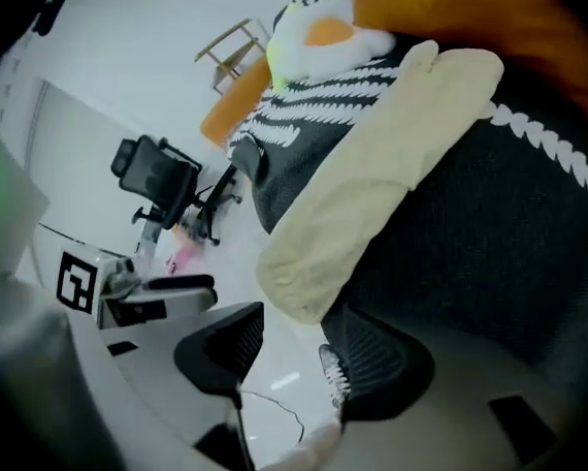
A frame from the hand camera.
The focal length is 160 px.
Input: How far back from the lens is the point at (x=370, y=85)? Roughly is fine. Write numbers in words.
Output: eighteen centimetres
Input: the depth at the point at (x=197, y=175)? Roughly is fine. Write numbers in words.
Output: one hundred six centimetres
Input: distance from camera to the point at (x=266, y=175)? Roughly is fine. Write numbers in words.
Output: twenty-seven centimetres
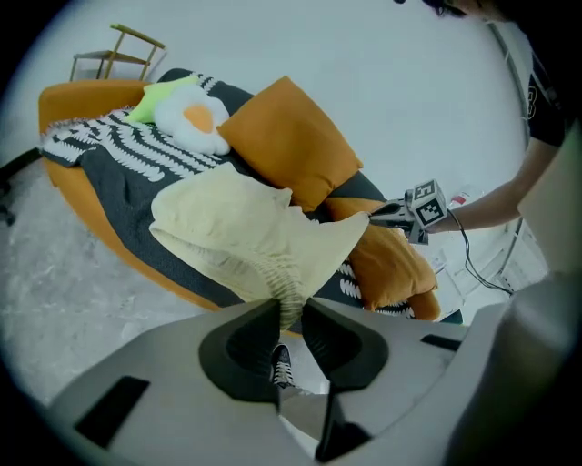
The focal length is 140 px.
Input: How far back from the lens is the point at (x=356, y=268)? Roughly is fine. Write numbers in words.
Output: forty-five centimetres
Input: the depth at the point at (x=409, y=258)? Roughly is fine. Write numbers in words.
Output: forty-one centimetres
Input: distance from camera to the point at (x=173, y=257)? Roughly is fine. Write numbers in words.
Output: twenty centimetres
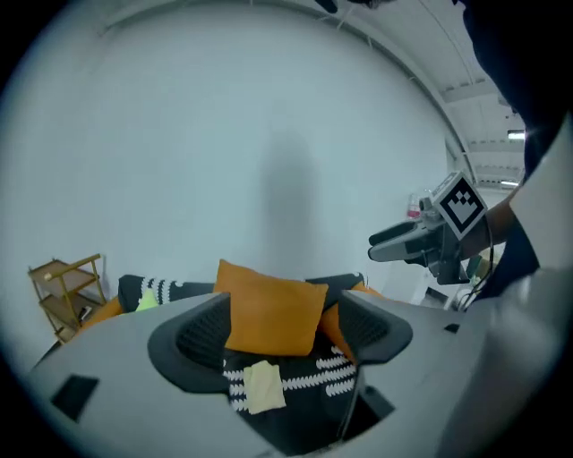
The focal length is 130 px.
Input: How far back from the lens is the point at (x=320, y=241)? Roughly is fine. Write numbers in words.
Output: eighty-one centimetres
Input: the depth at the point at (x=221, y=179)? Roughly is fine. Write numbers in words.
Output: sixty-two centimetres
Input: distance from camera to the point at (x=339, y=197)? Roughly is fine. Write numbers in words.
Output: eighty centimetres
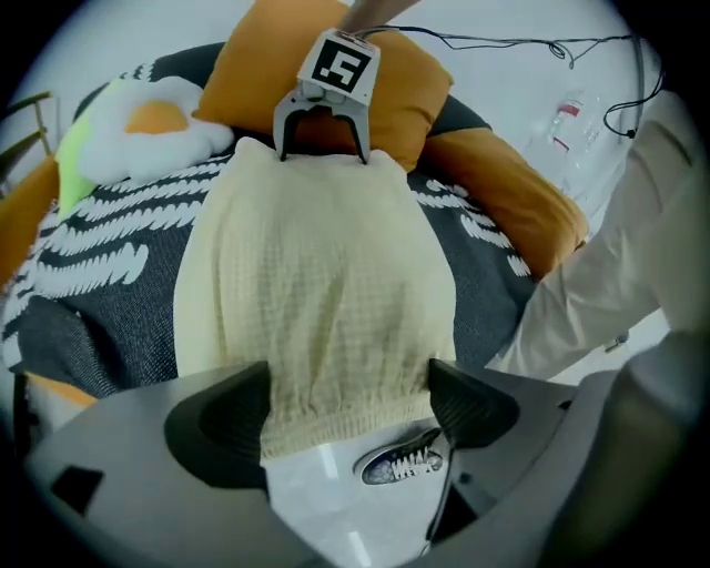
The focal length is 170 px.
Input: How far back from the lens is the point at (x=358, y=169)? Roughly is fine. Write numbers in words.
Output: eighteen centimetres
Input: the depth at the point at (x=457, y=210)? Roughly is fine. Write numbers in words.
Output: twenty-seven centimetres
Input: distance from camera to the point at (x=219, y=159)? Roughly is fine. Write numbers in words.
Output: twenty-two centimetres
